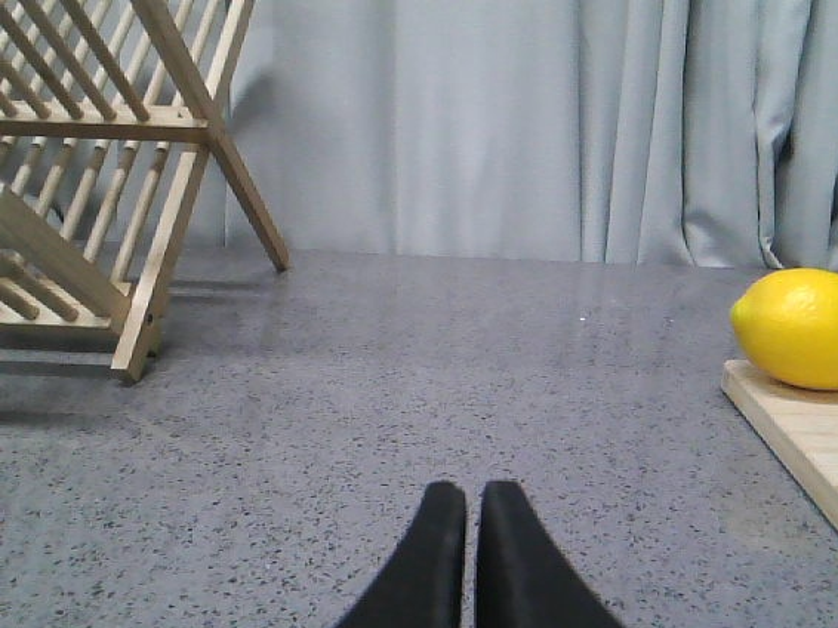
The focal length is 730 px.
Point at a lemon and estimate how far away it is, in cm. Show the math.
Pixel: (818, 329)
Endpoints: (816, 268), (816, 388)
Size in pixels = 388 - 268 = 120 px
Actual size ≈ 6.3 cm
Distance = focal length · actual size / size in pixels = 730 · 6.3 / 120 = 38.3 cm
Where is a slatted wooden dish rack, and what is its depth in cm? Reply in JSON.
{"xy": [67, 107], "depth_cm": 48.3}
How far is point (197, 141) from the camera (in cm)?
50.3
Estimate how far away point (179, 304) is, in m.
0.584
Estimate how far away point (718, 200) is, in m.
0.741
